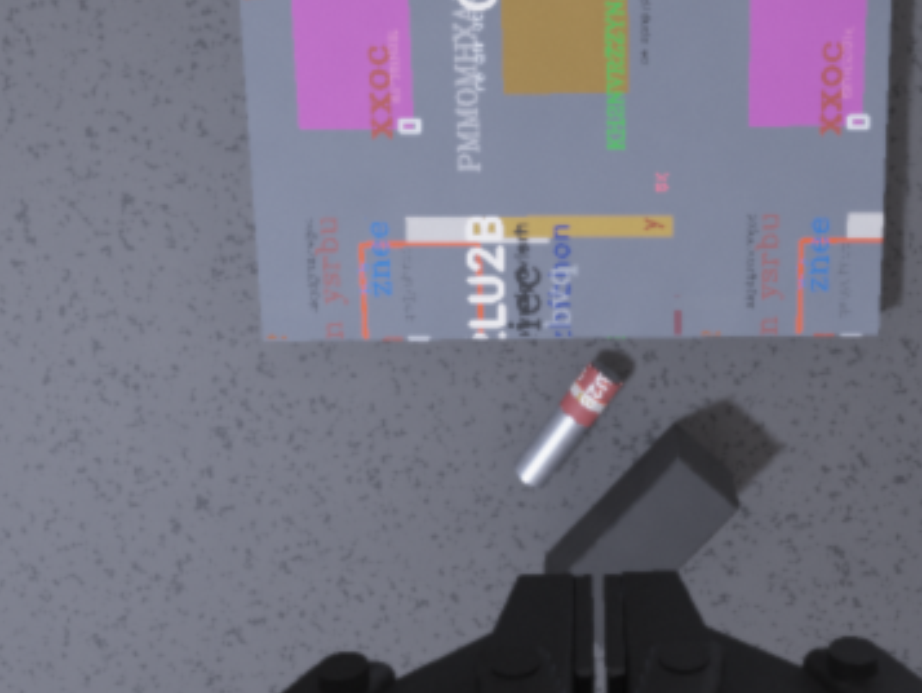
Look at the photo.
Centering the tool tip on the block located at (649, 518) calls for a sideways translation of 20 mm right.
The lateral offset of the battery located at (566, 425) from the gripper fingertips is 9 mm left.
The side offset from the fingertips to the book located at (566, 120) works out to 8 mm left.
Moving straight along its axis, the tool tip reaches the level of the book located at (566, 120) after 295 mm.
The camera depth at the battery located at (566, 425) is 444 mm.
The side offset from the fingertips to the spot at (378, 210) works out to 73 mm left.
To reach the spot at (19, 365), the hand has to go left.
